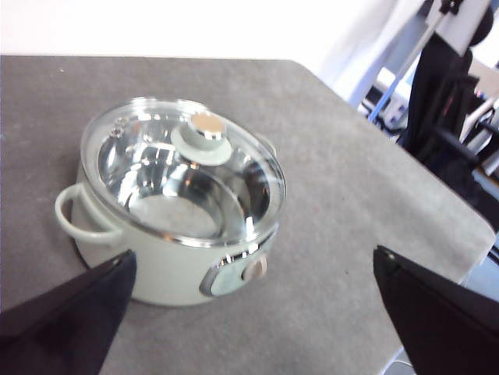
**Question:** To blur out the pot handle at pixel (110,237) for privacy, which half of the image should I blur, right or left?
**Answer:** left

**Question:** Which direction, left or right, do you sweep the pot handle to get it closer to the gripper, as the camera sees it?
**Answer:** right

